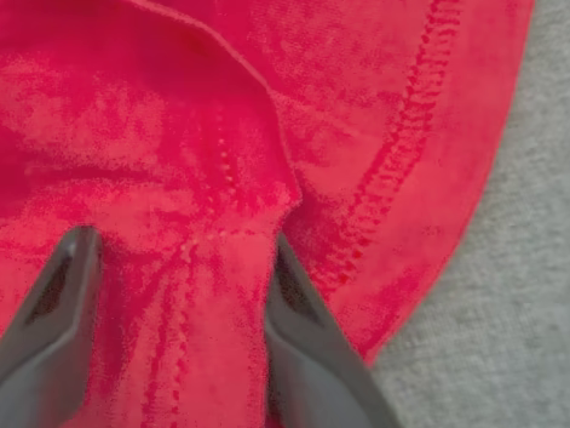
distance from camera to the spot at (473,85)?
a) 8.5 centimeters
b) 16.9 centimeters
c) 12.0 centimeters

c)

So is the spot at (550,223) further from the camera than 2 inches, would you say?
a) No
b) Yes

b)

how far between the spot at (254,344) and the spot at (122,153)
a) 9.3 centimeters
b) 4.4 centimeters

b)

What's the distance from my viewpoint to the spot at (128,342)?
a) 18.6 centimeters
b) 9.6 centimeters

b)

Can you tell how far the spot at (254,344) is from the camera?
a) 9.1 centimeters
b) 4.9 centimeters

a)

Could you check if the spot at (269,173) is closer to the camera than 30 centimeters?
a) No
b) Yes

b)

